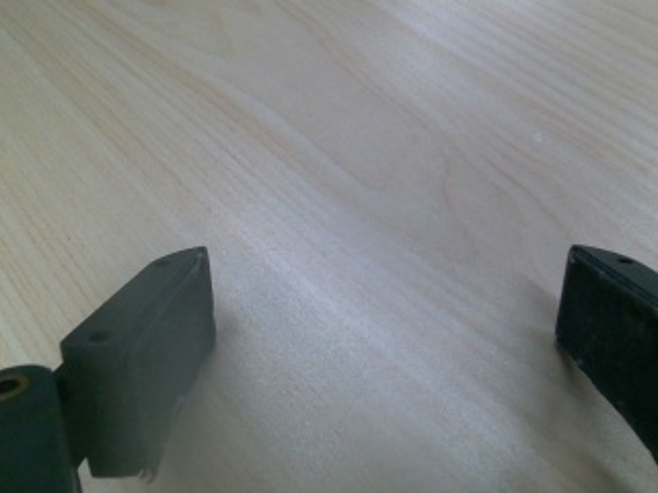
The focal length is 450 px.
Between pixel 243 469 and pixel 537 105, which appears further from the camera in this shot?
pixel 537 105

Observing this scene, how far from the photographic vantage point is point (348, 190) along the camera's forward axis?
0.399ft

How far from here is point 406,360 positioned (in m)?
0.099

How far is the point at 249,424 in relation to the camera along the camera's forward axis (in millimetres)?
94

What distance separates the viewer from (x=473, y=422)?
0.092 m

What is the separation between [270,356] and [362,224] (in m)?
0.041

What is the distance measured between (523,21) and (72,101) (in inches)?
5.98

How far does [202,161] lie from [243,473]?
0.270 ft

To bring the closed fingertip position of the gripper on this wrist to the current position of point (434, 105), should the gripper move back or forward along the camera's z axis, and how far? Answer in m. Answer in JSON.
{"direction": "forward", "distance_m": 0.024}

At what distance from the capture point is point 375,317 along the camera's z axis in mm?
104

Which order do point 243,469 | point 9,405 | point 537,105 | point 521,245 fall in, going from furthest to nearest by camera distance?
point 537,105 → point 521,245 → point 243,469 → point 9,405

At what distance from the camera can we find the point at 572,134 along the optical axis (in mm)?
128

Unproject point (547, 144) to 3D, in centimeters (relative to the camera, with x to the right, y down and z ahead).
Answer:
(6.4, -2.9, 12.7)

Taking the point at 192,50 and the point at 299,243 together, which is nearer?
the point at 299,243

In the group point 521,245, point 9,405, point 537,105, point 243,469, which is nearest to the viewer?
point 9,405

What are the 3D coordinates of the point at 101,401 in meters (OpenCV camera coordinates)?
(-0.031, 0.021, 0.062)

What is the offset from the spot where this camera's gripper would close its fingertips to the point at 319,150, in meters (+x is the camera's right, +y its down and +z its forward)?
(-0.016, -0.036, 0.017)

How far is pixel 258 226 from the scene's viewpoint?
0.385 feet

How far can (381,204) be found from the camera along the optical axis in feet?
0.391

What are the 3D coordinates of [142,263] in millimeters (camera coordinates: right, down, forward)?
(-46, 4, 113)

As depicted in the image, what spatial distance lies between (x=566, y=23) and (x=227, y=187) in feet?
0.425

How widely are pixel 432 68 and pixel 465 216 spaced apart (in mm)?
57

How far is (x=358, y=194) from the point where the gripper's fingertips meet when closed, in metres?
0.025

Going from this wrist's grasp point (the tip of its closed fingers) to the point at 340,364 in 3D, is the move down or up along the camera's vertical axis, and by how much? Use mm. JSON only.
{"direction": "down", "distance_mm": 18}

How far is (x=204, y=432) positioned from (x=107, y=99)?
0.107 m

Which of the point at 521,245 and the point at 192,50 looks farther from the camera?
the point at 192,50

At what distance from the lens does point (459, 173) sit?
4.84 inches
